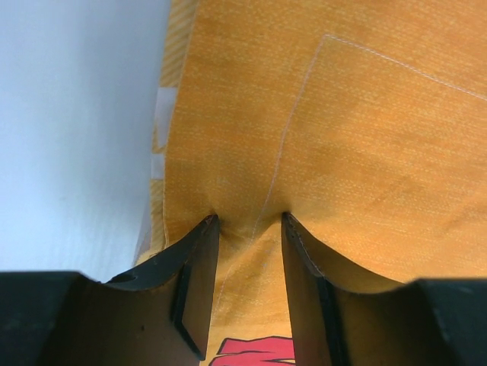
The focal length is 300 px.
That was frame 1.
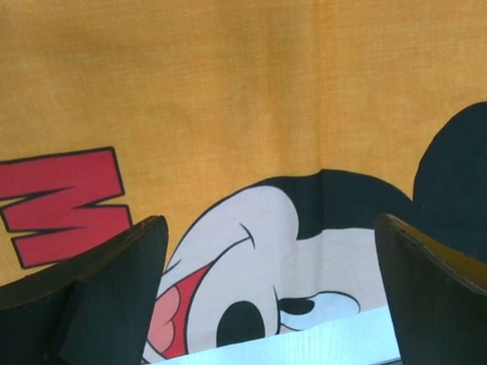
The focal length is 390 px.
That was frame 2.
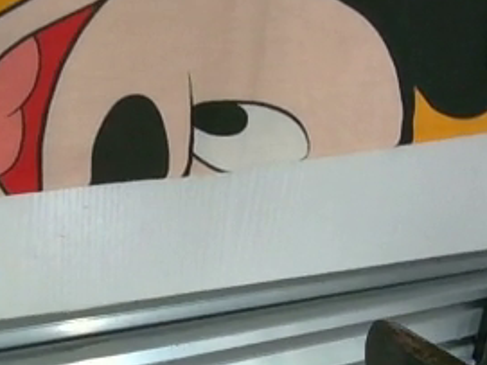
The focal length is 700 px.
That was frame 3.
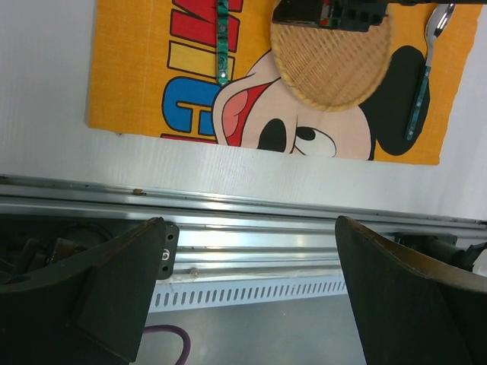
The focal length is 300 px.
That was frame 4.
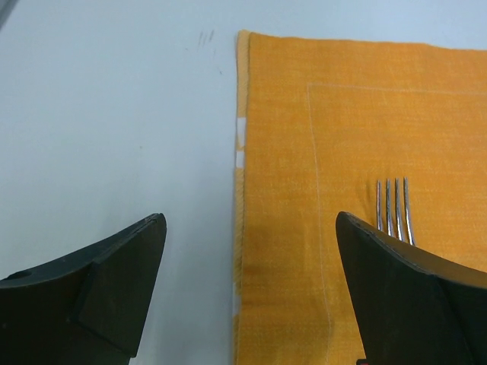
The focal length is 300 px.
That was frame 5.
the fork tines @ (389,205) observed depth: 7.6 inches
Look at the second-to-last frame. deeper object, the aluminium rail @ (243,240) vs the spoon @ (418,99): the spoon
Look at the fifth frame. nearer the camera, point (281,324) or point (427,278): point (427,278)
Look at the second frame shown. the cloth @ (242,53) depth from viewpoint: 9.7 inches
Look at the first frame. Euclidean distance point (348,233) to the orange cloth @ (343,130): 2.3 inches
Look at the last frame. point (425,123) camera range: 8.8 inches
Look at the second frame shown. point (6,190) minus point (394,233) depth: 5.0 inches
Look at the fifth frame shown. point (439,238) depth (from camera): 7.3 inches
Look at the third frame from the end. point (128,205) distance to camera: 13.3 inches
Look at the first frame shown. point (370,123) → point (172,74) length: 3.4 inches
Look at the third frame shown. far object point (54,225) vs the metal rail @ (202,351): the metal rail @ (202,351)
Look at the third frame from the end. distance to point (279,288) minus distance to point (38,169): 4.5 inches
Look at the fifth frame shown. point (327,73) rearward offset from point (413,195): 1.7 inches
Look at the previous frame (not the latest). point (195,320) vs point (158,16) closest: point (158,16)
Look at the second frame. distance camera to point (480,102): 11.6 inches
